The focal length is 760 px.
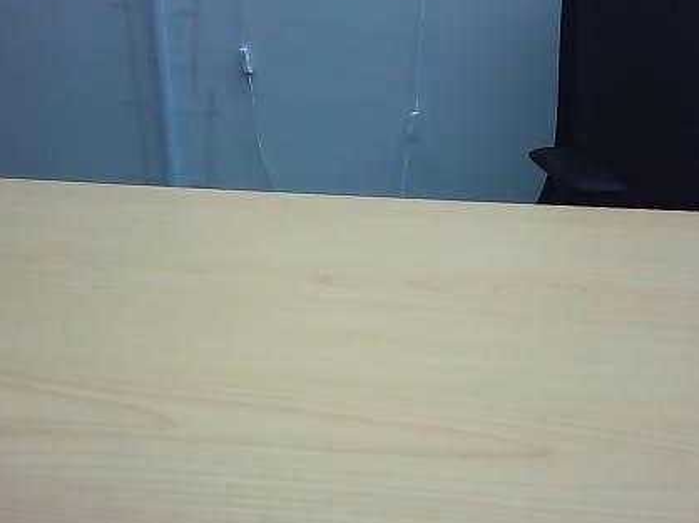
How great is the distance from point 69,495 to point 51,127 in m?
1.805

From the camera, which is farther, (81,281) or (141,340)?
(81,281)

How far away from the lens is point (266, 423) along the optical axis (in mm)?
398

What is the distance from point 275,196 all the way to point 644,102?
39.12 inches

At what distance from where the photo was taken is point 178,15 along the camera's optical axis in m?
1.840

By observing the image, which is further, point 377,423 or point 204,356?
point 204,356

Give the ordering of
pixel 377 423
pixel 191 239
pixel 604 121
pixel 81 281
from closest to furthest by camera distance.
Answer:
pixel 377 423 → pixel 81 281 → pixel 191 239 → pixel 604 121

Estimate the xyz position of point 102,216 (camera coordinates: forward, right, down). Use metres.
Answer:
(0.670, -0.217, -0.040)

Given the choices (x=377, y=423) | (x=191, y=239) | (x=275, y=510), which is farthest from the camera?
(x=191, y=239)

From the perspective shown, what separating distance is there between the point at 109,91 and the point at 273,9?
18.33 inches

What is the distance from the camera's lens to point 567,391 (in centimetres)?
43.5

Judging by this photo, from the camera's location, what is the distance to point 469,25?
178.9cm

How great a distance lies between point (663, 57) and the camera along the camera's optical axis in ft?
4.769

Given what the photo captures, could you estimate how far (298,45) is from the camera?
1843 millimetres

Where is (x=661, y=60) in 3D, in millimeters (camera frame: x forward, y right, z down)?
(1455, 584, -375)

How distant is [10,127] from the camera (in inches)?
77.85

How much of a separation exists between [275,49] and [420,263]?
1.374 m

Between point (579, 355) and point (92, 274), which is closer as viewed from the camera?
point (579, 355)

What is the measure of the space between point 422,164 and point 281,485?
1.616 m

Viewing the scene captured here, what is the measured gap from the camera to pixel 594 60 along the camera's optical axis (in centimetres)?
143.6

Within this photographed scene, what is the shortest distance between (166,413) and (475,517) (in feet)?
0.564

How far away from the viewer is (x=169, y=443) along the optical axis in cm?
38.1

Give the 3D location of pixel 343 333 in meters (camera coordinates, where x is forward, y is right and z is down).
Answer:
(0.490, -0.004, 0.047)
